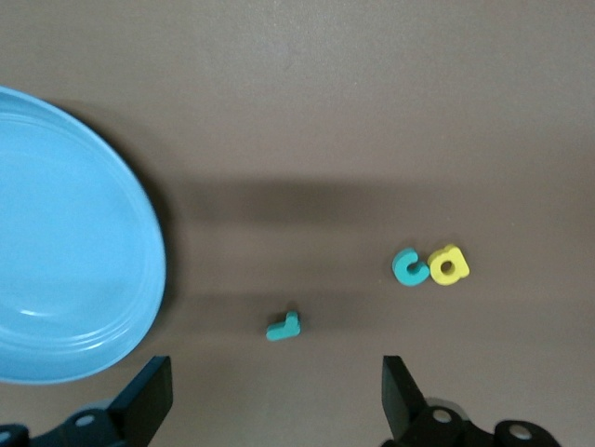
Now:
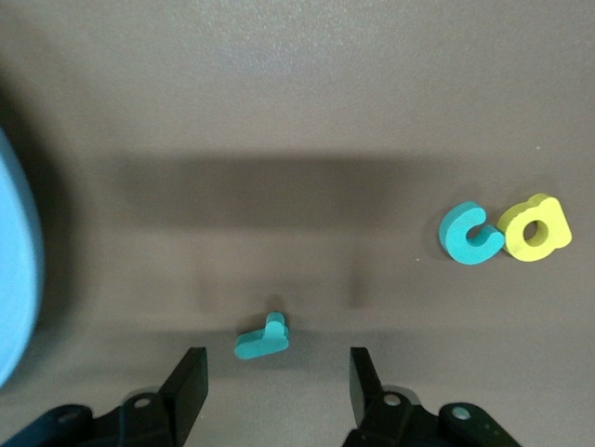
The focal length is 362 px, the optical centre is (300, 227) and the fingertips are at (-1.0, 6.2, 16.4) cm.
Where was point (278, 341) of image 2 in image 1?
[293, 330]
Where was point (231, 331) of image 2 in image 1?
[264, 322]
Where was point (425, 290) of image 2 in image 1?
[383, 300]
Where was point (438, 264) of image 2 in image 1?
[391, 284]
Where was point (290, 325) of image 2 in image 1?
[301, 319]
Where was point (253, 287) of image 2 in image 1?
[279, 293]
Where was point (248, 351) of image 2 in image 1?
[274, 335]
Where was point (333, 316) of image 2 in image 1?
[327, 315]
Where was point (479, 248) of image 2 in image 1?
[414, 275]
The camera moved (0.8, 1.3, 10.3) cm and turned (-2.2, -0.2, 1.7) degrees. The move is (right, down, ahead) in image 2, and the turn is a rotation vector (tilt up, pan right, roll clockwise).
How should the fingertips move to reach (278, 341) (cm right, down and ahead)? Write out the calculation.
Same point in image 1: (293, 330)
Lens distortion: small
Corrected for the turn = (293, 330) rotated by (2.2, 0.2, -1.7) degrees = (297, 315)
Parallax in y = 315 − 341 = -26 px
Pixels from centre = 315 − 227 = 88 px
Depth = (focal length × move down − pixels from centre × move ahead) ÷ parallax = (362 × 1.3 − 88 × 10.3) ÷ (-26) = (470.6 − 906.4) ÷ (-26) = -435.8 ÷ (-26) = 16.8 cm
Right of the camera = (x − centre x) × depth ÷ focal length = (278 − 300) × 16.8 ÷ 362 = -1.0 cm
Down from the camera = (y − centre y) × depth ÷ focal length = (341 − 227) × 16.8 ÷ 362 = 5.3 cm
Offset = (right, down, depth) − fingertips = (-1.0, 5.3, 16.8) − (-1.0, 6.2, 16.4) = (0.0, -0.9, 0.4) cm
Between the fingers? yes
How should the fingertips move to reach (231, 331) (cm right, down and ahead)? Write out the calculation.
Same point in image 1: (264, 322)
Lens distortion: small
Corrected for the turn = (264, 322) rotated by (2.2, 0.2, -1.7) degrees = (268, 308)
Parallax in x = 268 − 231 = 37 px
Pixels from centre = 268 − 300 = -32 px
Depth = (focal length × move right − pixels from centre × move ahead) ÷ parallax = (362 × 0.8 − (-32) × 10.3) ÷ 37 = (289.6 − (-329.6)) ÷ 37 = 619.2 ÷ 37 = 16.7 cm
Right of the camera = (x − centre x) × depth ÷ focal length = (231 − 300) × 16.7 ÷ 362 = -3.2 cm
Down from the camera = (y − centre y) × depth ÷ focal length = (331 − 227) × 16.7 ÷ 362 = 4.8 cm
Offset = (right, down, depth) − fingertips = (-3.2, 4.8, 16.7) − (-1.0, 6.2, 16.4) = (-2.2, -1.4, 0.3) cm
Between the fingers? maybe
